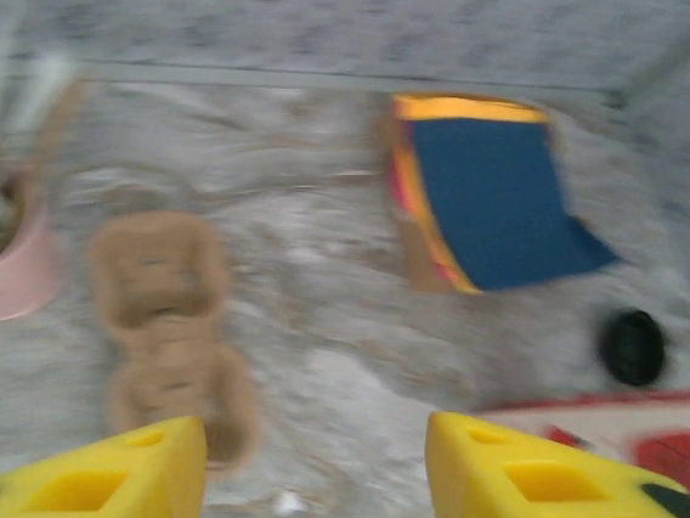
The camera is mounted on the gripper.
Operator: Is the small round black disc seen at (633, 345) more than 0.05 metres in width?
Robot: Yes
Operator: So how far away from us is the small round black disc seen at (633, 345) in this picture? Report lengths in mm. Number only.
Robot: 550
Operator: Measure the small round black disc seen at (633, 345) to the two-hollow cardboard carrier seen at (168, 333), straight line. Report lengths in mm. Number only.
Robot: 524
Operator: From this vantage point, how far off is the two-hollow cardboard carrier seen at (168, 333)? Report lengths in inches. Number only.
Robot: 14.2
